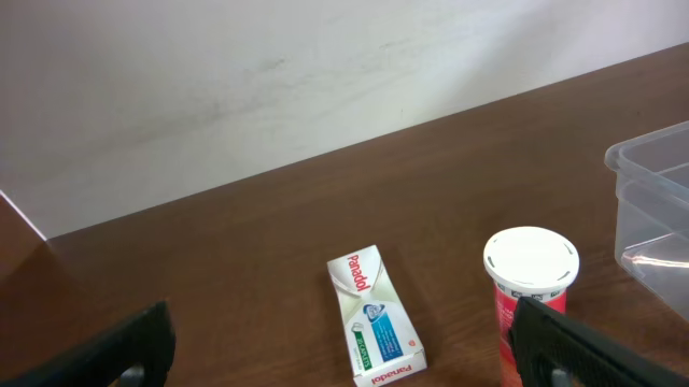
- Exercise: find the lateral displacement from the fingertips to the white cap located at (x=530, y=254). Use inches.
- Right by 3.0 inches.
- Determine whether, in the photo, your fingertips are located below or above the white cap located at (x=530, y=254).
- Below.
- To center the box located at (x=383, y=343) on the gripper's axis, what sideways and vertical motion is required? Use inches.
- Right by 1.1 inches, down by 5.2 inches.
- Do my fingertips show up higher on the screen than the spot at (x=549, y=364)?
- Yes.
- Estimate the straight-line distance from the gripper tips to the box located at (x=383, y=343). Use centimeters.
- About 17.1 centimeters.
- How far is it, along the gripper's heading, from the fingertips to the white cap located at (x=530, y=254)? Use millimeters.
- About 47 millimeters.
